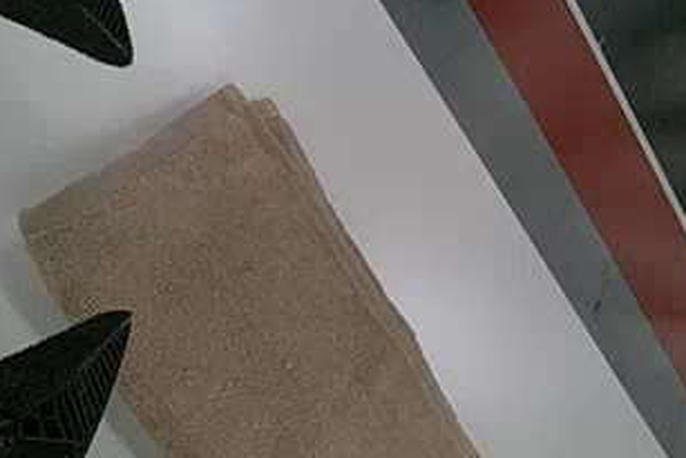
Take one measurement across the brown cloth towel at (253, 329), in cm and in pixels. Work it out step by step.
Real size ≈ 17.4 cm
Endpoints: (130, 403), (366, 262)
Size in the image = √((366 - 130)² + (403 - 262)²) = 275 px
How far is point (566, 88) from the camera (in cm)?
231.7
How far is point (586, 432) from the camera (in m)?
0.46
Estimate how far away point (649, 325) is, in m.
2.30
